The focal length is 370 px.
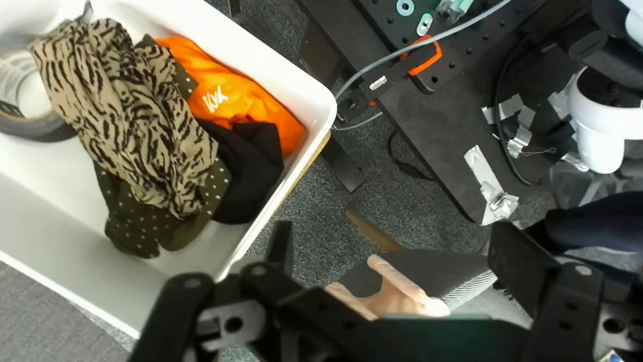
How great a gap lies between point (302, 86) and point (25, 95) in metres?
0.322

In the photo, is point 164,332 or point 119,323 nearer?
point 164,332

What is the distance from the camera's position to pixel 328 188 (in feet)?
4.100

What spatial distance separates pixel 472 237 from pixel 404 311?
1.020 m

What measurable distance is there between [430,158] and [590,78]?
0.505 feet

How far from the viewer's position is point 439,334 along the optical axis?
9.0cm

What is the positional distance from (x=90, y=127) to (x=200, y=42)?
16.0 cm

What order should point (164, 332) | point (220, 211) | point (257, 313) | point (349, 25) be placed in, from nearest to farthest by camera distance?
point (164, 332) < point (257, 313) < point (349, 25) < point (220, 211)

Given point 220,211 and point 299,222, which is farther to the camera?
point 299,222

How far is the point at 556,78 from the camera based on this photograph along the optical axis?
42.4cm

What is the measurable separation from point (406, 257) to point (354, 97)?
273mm

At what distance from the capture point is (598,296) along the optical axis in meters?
0.099

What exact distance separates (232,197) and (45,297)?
1.051m

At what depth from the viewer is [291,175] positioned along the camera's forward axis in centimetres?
35.6

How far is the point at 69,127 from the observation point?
1.432 ft

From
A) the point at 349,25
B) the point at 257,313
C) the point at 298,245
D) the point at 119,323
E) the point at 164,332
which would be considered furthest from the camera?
the point at 298,245

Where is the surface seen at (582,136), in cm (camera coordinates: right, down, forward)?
(24.1, -4.3, 34.1)

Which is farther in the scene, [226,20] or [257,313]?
[226,20]

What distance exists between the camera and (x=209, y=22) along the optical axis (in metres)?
0.384

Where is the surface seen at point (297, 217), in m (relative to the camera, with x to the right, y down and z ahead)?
(-0.085, 0.118, 1.233)

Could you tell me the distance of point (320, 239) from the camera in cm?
124.0

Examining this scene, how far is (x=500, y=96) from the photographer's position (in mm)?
413

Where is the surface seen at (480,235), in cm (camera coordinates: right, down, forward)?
(56.9, 18.8, 132.8)
